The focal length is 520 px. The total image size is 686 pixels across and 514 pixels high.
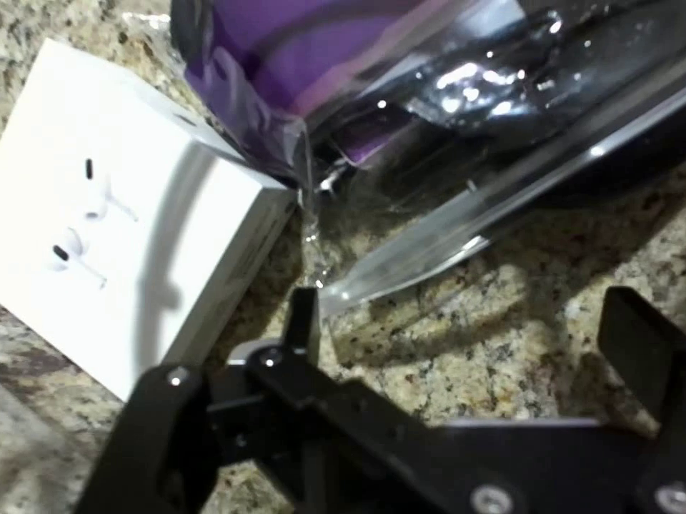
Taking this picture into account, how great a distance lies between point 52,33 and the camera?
0.251m

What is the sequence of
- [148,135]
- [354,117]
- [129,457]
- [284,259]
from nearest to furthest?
1. [129,457]
2. [354,117]
3. [148,135]
4. [284,259]

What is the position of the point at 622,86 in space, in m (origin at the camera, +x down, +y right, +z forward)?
(-0.047, 0.077, 0.141)

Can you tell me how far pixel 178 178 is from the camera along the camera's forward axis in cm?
18.9

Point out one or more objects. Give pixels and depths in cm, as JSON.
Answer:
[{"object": "purple plastic bag", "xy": [326, 51], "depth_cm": 16.2}, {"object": "white box", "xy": [97, 213], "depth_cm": 19.8}]

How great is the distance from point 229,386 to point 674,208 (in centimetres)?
17.1

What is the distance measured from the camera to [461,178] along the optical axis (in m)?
0.175

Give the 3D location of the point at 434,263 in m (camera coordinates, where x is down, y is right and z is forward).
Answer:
(0.002, 0.030, 0.173)

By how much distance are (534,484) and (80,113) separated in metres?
0.192

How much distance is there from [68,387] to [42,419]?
0.082ft

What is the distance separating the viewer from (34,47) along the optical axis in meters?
0.254

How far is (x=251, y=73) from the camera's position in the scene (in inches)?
6.99

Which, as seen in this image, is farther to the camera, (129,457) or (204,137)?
(204,137)

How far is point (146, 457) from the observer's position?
3.40 inches

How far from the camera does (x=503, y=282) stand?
20.4 cm

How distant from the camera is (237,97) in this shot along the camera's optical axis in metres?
0.187

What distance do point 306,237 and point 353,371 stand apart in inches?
2.38

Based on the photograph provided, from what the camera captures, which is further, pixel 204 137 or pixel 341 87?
pixel 204 137
